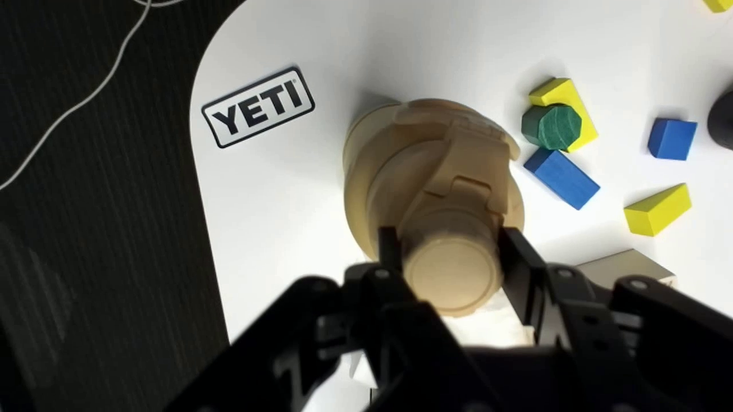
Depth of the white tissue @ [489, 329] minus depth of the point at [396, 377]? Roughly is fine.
33cm
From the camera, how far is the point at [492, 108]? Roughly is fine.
40cm
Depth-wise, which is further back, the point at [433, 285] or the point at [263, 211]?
the point at [263, 211]
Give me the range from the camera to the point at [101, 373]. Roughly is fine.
144cm
